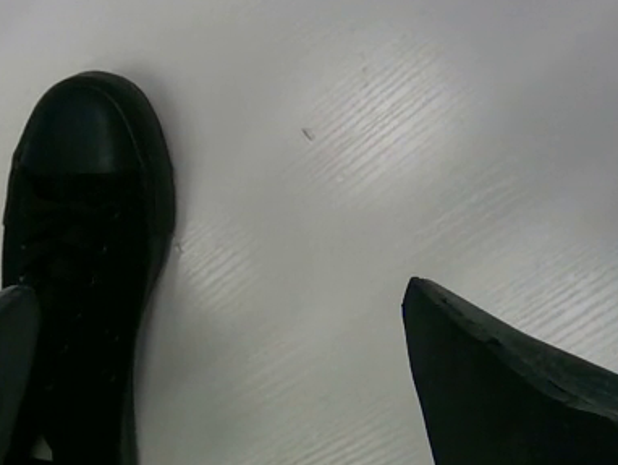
the shoe @ x=93, y=229 along-axis distance ahead of gripper (inches) ... 4.5
sideways alignment to the shoe @ x=93, y=229 (inches; positive means right) ... -2.6
